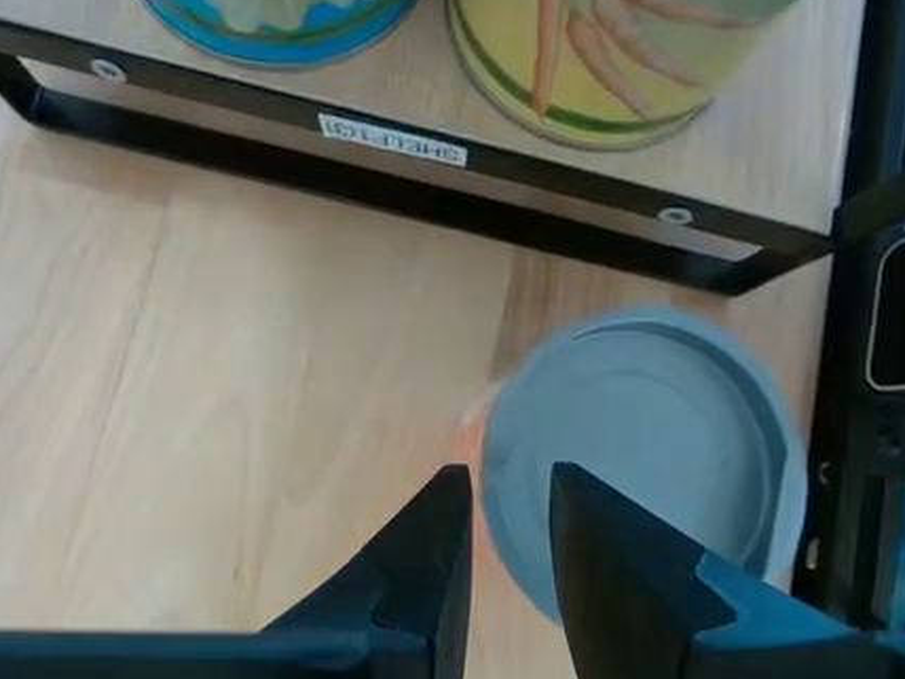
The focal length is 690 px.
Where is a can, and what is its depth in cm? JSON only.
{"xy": [294, 28], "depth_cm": 13.3}
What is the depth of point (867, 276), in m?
0.193
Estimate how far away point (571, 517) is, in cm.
8.7
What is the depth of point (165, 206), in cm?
18.5
